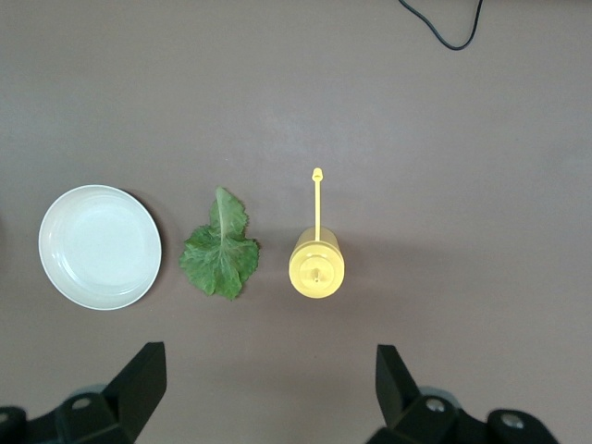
Would moving the gripper leftward in the image take it from the green lettuce leaf toward the yellow bottle at <317, 265>?
=> no
An instruction says 'move ___ from the green lettuce leaf to reach the yellow bottle at <317, 265>' in the camera's view. Which word would make it wrong, right or left?
=> left
